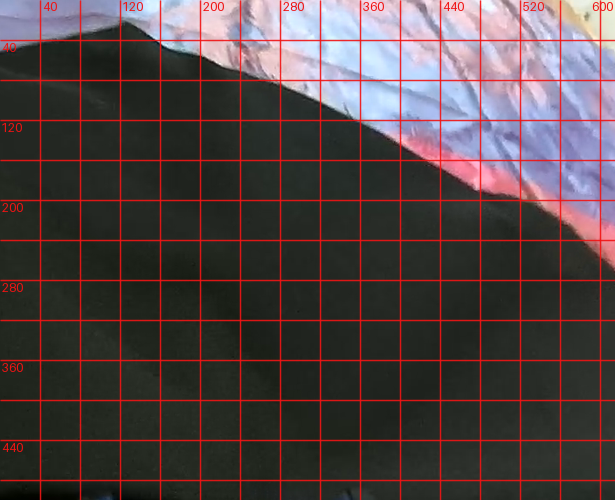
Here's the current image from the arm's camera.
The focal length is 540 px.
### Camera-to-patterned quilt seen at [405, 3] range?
51.2 cm.

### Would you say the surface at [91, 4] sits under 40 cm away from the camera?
Yes.

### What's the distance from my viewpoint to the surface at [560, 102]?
52.7 cm.

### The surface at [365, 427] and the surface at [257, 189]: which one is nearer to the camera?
The surface at [365, 427].

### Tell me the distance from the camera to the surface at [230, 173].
21.0 cm.

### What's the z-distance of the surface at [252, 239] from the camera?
19.3 cm.

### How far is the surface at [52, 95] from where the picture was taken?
19.2 cm.

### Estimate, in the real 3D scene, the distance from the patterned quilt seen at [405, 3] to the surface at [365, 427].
47.5 cm.

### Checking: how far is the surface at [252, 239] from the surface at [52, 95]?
9.9 cm.

